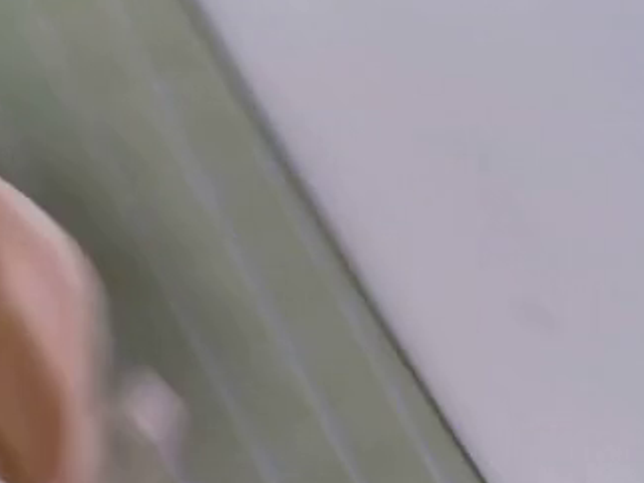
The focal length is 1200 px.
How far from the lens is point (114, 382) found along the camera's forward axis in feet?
1.685

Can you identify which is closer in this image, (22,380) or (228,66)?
(22,380)

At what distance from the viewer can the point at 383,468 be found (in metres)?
0.563

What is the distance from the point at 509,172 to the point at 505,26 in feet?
0.191

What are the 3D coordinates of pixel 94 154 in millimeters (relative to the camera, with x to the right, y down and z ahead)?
(-103, -39, 545)

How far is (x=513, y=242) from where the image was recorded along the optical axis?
0.487 metres

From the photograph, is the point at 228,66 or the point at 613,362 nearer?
the point at 613,362

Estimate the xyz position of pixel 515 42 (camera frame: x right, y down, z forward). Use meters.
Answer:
(0.070, -0.071, 0.445)

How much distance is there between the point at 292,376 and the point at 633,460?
0.522ft

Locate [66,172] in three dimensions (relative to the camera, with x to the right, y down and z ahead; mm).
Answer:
(-113, -30, 536)

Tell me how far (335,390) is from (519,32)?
0.659 feet

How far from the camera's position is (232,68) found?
0.595m

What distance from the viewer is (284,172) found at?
23.21 inches

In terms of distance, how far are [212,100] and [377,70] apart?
104mm

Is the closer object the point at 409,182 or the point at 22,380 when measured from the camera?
the point at 22,380

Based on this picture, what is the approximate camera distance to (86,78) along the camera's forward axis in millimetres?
557

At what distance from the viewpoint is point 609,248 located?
448 millimetres

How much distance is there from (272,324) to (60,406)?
148 millimetres

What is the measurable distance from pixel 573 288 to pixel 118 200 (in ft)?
0.677

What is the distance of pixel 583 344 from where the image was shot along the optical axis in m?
0.482

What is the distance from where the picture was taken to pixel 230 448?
1.736 feet
